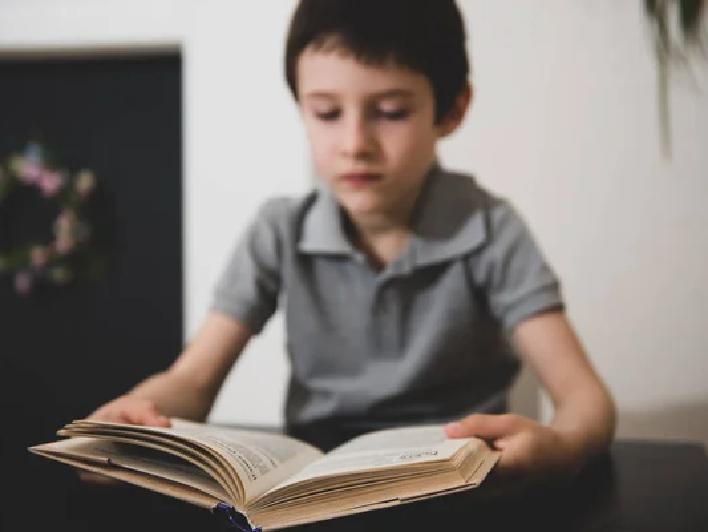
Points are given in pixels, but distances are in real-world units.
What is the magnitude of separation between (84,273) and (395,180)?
1501mm

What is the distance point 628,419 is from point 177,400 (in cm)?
100

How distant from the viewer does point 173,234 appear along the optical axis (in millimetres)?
1994

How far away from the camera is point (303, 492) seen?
1.50ft

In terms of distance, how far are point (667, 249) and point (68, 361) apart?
1681mm

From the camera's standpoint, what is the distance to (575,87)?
4.55 ft

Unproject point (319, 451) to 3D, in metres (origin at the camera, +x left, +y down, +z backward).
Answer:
(0.03, 0.18, -0.65)

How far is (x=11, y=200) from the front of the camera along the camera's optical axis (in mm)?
2087

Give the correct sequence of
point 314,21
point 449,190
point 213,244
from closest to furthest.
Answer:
point 314,21 → point 449,190 → point 213,244

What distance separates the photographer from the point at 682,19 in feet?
3.33

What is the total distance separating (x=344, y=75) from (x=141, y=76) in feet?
4.63

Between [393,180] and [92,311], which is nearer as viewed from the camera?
[393,180]

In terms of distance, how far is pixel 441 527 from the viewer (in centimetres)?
50

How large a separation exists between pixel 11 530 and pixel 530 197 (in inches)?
45.4

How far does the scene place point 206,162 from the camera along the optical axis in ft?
5.51

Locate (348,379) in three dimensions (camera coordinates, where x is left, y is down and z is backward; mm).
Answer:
(7, 154, -929)

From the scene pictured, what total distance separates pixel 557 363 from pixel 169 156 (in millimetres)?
1484

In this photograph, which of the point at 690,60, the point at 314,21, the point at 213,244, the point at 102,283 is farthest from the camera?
the point at 102,283

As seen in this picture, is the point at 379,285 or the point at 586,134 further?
the point at 586,134

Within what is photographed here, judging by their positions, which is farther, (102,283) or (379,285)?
(102,283)

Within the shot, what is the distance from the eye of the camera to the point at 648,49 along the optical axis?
4.50ft

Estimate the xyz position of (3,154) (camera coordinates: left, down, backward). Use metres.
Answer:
(1.07, -0.34, -2.11)

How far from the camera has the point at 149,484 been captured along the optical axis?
19.0 inches
